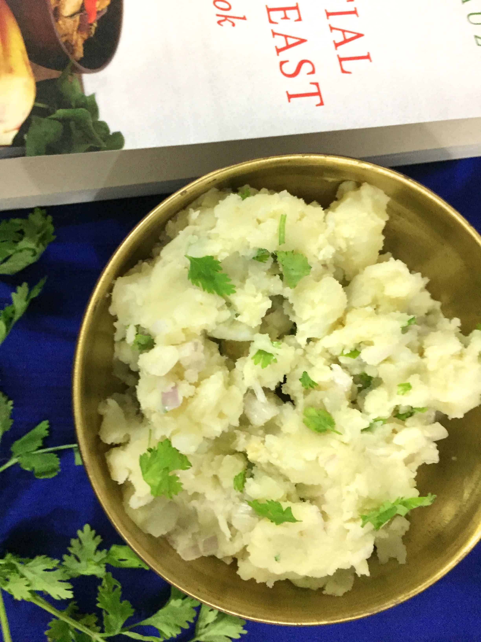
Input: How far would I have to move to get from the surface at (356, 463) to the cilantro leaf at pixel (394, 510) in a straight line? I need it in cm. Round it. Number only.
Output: 2
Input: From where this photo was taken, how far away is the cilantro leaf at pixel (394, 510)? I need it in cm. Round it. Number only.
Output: 22
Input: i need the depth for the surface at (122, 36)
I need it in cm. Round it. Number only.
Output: 24
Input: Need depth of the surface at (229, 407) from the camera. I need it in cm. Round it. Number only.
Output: 22
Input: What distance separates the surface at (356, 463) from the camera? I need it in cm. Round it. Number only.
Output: 23
